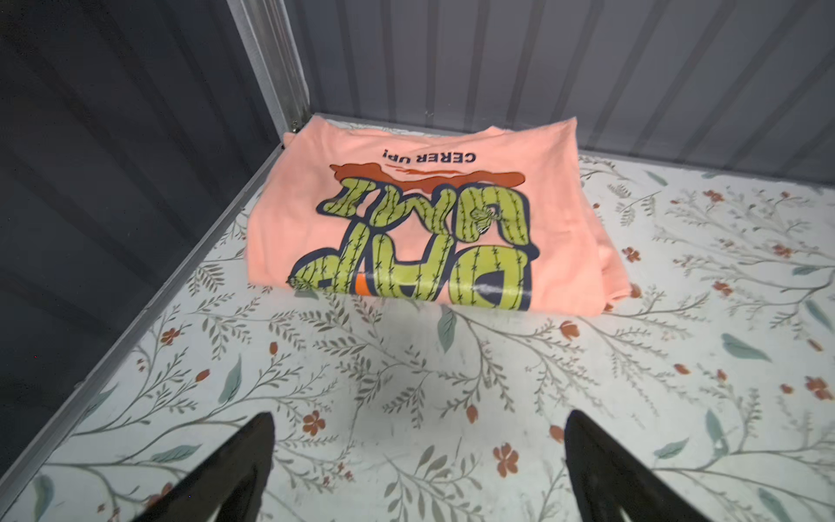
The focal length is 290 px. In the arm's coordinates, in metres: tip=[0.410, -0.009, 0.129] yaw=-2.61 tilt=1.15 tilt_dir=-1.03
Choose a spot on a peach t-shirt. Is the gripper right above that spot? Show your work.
Peach t-shirt: at (289, 212)
Spot straight below the gripper: (416, 472)
Error right in the picture ≈ -0.107 m
Error up in the picture ≈ 0.169 m
Picture right, in the arm's axes = (cos(yaw), sin(yaw)) = (cos(-2.61), sin(-2.61)) = (-0.862, -0.507)
Picture up, in the arm's axes = (-sin(yaw), cos(yaw)) = (0.507, -0.862)
Move = error right · picture right + error up · picture up = -0.107 · (-0.862, -0.507) + 0.169 · (0.507, -0.862) = (0.178, -0.091) m
Target = tip + move = (0.410, -0.009) + (0.178, -0.091) = (0.588, -0.100) m
Distance to move = √(0.178² + (-0.091)²) = 0.200 m
Lined up (within 0.02 m)? 0.200 ≥ 0.02, so no
